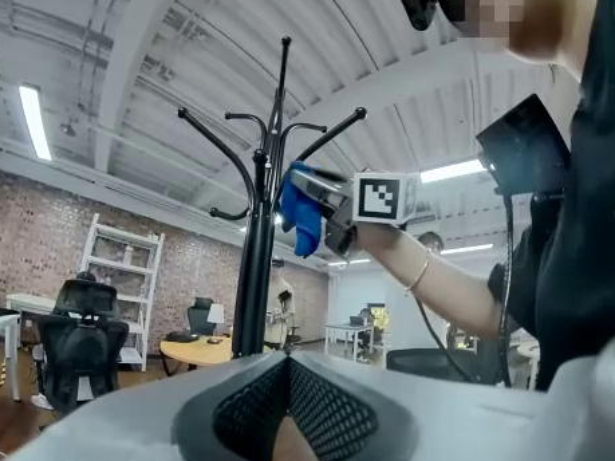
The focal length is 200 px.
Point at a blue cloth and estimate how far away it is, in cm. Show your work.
Location: (299, 212)
Edge pixels: (280, 209), (320, 209)
Size in the image = 320 - 280 = 40 px
True size ~ 7.0 cm
Distance = focal length * true size / size in the image = 200 * 7.0 / 40 = 35.0 cm
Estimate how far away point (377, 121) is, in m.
1.729
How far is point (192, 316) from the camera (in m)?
2.529
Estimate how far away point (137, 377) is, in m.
1.993
